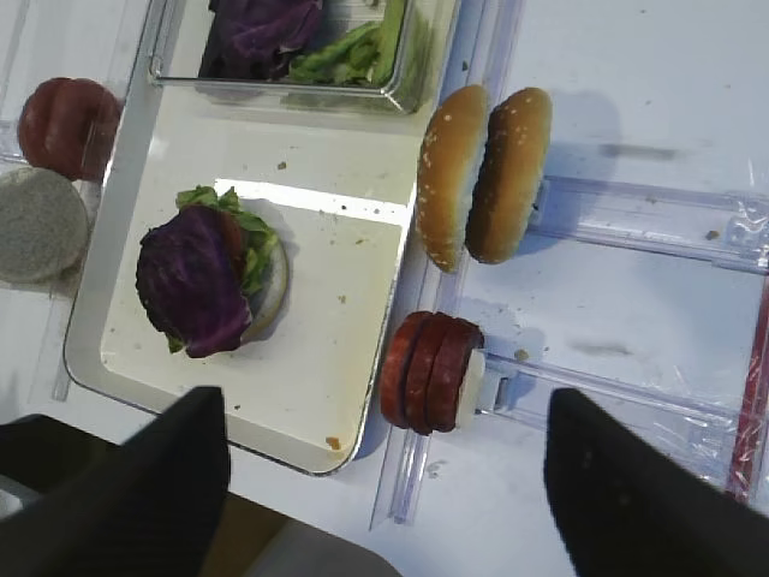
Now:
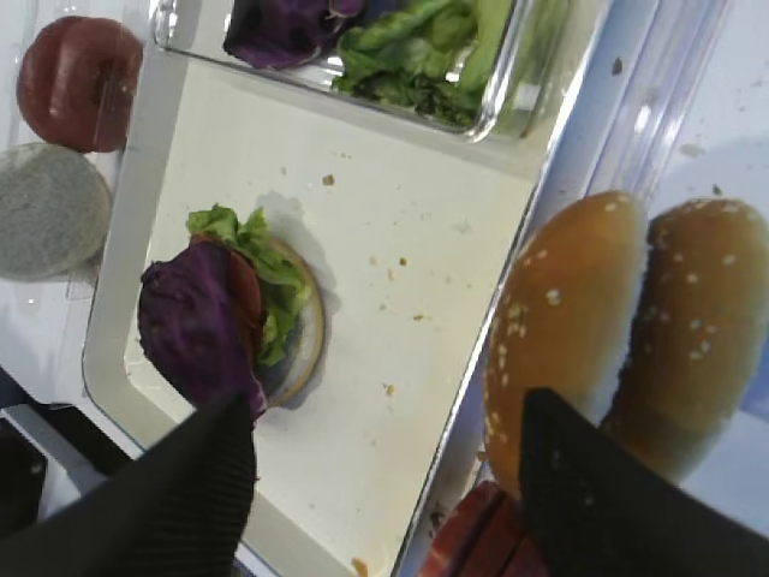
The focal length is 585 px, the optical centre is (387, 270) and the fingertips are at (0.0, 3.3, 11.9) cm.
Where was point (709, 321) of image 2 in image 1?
[524, 125]
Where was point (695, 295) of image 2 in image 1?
[516, 118]
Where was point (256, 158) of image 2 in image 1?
[221, 162]
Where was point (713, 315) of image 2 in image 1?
[525, 122]
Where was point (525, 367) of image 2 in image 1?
[441, 151]
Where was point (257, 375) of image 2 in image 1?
[244, 294]
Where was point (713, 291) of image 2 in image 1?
[524, 113]
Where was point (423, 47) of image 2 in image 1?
[345, 68]
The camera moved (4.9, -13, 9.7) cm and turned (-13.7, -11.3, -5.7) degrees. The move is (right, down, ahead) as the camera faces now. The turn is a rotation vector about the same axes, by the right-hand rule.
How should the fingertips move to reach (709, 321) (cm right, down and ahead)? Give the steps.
In image 1: (524, 125)
Lens distortion: small
With the camera's turn undone = (524, 125) rotated by (13.7, 11.3, 5.7) degrees = (699, -31)
Parallax in y = -31 - 321 = -352 px
Pixels from centre = -31 - 270 = -301 px
Depth = (focal length * move down - pixels from centre * move ahead) / parallax = (585 * (-13) - (-301) * 9.7) / (-352) = (-7605 - (-2919.7)) / (-352) = -4685.3 / (-352) = 13.3 cm
Right of the camera = (x - centre x) * depth / focal length = (709 - 387) * 13.3 / 585 = 7.3 cm
Down from the camera = (y - centre y) * depth / focal length = (321 - 270) * 13.3 / 585 = 1.2 cm
From the fingertips = (right, down, depth) - fingertips = (7.3, 1.2, 13.3) - (0.0, 3.3, 11.9) = (7.3, -2.1, 1.4) cm
Between the fingers? no
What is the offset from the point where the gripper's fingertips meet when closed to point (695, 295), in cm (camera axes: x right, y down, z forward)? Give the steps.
In image 1: (516, 118)
Lens distortion: small
With the camera's turn undone = (516, 118) rotated by (13.7, 11.3, 5.7) degrees = (690, -40)
Parallax in y = -40 - 295 = -335 px
Pixels from centre = -40 - 270 = -310 px
Depth = (focal length * move down - pixels from centre * move ahead) / parallax = (585 * (-13) - (-310) * 9.7) / (-335) = (-7605 - (-3007)) / (-335) = -4598 / (-335) = 13.7 cm
Right of the camera = (x - centre x) * depth / focal length = (695 - 387) * 13.7 / 585 = 7.2 cm
Down from the camera = (y - centre y) * depth / focal length = (295 - 270) * 13.7 / 585 = 0.6 cm
From the fingertips = (right, down, depth) - fingertips = (7.2, 0.6, 13.7) - (0.0, 3.3, 11.9) = (7.2, -2.7, 1.8) cm
Between the fingers? no
